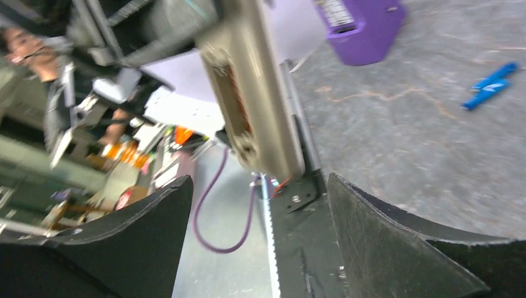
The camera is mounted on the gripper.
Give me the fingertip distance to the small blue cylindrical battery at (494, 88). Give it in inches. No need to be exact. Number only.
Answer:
12
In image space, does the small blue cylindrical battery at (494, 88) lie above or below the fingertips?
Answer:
above
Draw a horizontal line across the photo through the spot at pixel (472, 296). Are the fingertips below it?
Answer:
no
